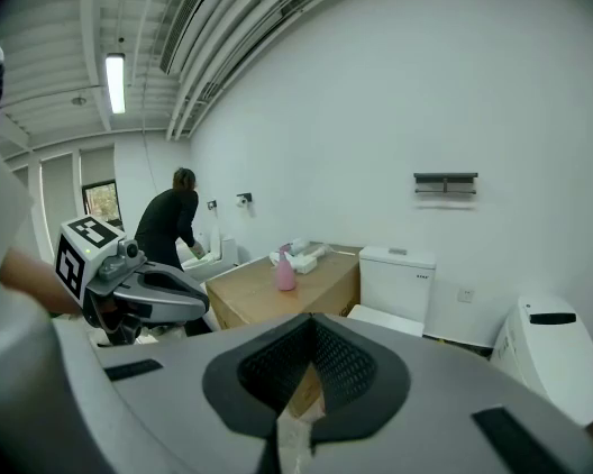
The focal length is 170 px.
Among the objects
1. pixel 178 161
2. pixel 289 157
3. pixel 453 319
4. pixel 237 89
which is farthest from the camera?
pixel 178 161

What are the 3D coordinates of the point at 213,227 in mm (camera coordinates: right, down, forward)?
(-1101, -120, 2173)

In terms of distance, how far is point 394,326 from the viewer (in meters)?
0.672

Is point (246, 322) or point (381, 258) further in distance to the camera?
point (381, 258)

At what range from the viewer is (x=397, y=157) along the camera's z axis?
0.782m

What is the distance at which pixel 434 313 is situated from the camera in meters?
0.833

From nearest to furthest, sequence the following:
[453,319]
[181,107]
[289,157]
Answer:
[453,319] → [289,157] → [181,107]

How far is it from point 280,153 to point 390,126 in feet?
3.050

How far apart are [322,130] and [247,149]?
3.315ft

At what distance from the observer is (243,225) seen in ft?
7.203

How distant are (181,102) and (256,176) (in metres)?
1.785

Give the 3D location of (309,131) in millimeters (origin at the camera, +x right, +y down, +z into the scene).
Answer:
(84, -776, 1124)

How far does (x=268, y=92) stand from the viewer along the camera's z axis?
1.288 metres

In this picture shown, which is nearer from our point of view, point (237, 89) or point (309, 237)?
point (309, 237)

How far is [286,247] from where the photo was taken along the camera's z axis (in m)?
0.764

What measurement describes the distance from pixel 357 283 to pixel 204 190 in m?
3.165

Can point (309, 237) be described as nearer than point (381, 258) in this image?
No

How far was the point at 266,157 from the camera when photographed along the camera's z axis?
153.0 cm

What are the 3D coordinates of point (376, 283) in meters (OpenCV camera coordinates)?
(0.410, 0.245, 0.804)

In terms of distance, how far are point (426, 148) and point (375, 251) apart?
1.990 feet

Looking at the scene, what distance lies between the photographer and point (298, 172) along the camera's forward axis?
1.307 metres

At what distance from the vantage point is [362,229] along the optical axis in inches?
41.58

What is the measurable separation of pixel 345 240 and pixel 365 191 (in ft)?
1.241
